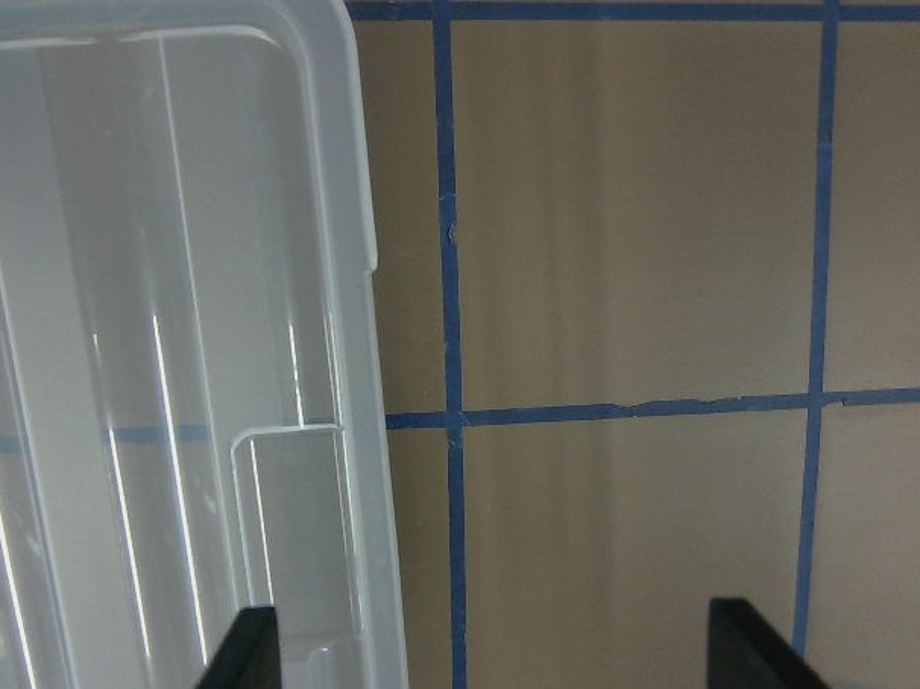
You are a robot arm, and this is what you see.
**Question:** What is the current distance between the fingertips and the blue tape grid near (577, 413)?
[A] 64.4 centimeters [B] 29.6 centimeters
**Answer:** B

